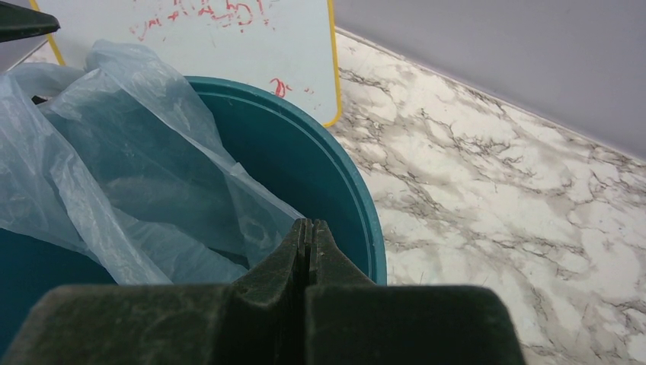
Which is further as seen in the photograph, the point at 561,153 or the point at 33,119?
the point at 561,153

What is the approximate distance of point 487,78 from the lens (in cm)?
54.9

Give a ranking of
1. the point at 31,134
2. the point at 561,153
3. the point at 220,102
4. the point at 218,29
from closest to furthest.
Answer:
the point at 31,134
the point at 220,102
the point at 218,29
the point at 561,153

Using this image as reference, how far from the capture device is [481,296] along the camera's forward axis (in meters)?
0.033

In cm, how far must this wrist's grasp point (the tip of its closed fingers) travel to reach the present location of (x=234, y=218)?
9.1

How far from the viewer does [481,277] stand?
43.6 centimetres

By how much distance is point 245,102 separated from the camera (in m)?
0.219

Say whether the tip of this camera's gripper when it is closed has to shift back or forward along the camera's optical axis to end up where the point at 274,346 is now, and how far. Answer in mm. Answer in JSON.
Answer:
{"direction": "back", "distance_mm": 93}

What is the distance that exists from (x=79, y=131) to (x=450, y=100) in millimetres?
513

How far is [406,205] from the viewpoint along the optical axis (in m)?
0.474

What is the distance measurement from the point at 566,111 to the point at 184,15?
58.0cm

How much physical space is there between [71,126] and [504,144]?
54.2cm

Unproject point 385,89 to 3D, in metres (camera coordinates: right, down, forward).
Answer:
(0.101, -0.160, 0.555)

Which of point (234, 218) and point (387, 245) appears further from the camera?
point (387, 245)

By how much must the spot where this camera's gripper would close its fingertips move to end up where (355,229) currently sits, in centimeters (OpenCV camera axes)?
(2.3, 0.7, 4.4)

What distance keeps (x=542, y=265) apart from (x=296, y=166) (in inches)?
15.69

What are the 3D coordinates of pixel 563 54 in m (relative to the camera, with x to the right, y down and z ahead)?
(0.334, -0.183, 0.457)

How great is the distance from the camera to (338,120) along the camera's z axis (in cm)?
52.9

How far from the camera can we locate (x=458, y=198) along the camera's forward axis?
18.91 inches

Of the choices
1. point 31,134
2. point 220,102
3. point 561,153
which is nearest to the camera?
point 31,134

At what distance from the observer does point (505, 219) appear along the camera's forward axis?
468 mm

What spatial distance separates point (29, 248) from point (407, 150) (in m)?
0.446

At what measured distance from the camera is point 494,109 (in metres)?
0.543

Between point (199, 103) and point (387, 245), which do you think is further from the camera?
point (387, 245)

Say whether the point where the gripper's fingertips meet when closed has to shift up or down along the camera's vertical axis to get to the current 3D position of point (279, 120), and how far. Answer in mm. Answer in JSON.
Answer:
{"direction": "up", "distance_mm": 61}

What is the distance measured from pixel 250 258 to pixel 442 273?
1.022 feet

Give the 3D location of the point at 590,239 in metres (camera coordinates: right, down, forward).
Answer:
(0.373, 0.077, 0.459)
